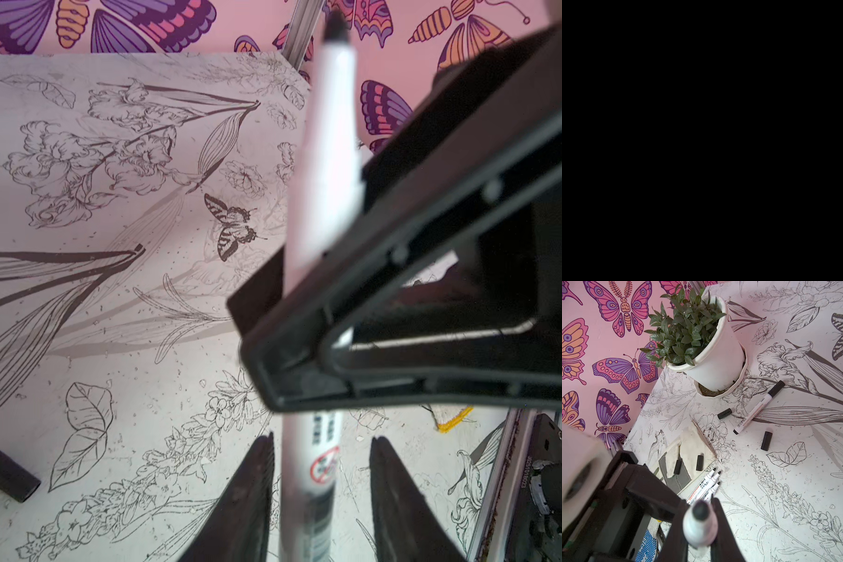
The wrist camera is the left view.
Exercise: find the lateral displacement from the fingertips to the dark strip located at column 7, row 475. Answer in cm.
Left by 19.5 cm.
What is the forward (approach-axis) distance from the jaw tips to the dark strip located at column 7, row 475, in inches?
Approx. 2.5 in.
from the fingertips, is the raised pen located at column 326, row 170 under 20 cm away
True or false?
True.
